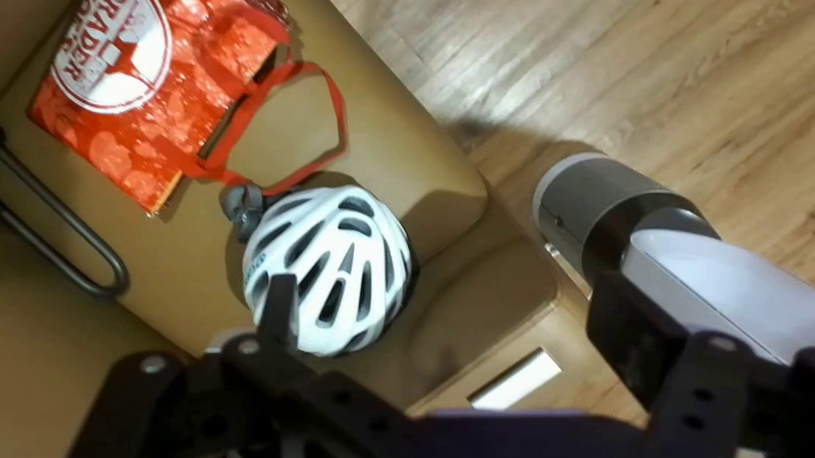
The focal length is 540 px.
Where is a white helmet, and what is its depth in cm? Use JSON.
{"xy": [330, 239], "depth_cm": 60.6}
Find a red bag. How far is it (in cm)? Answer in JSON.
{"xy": [176, 34], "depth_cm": 60.7}
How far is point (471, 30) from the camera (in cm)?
110.3
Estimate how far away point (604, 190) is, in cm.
100.9
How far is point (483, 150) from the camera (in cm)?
119.5
